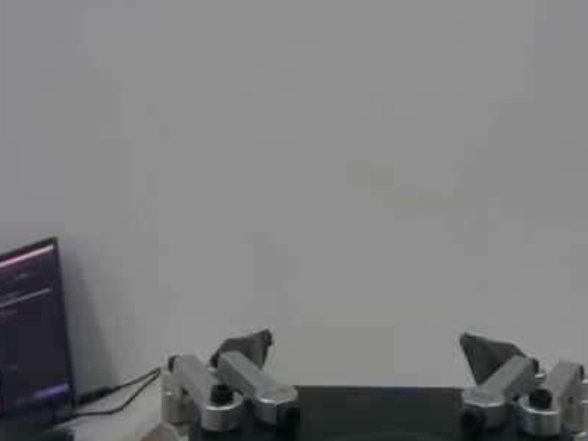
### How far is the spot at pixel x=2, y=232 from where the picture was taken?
It's about 83.9 cm away.

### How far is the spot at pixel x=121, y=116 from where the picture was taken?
It's about 77.4 cm away.

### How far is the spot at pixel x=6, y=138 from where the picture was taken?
It's about 83.2 cm away.

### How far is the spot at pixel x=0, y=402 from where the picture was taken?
It's about 75.7 cm away.

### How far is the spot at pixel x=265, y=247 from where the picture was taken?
It's about 71.5 cm away.

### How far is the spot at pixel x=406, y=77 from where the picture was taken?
It's about 65.2 cm away.

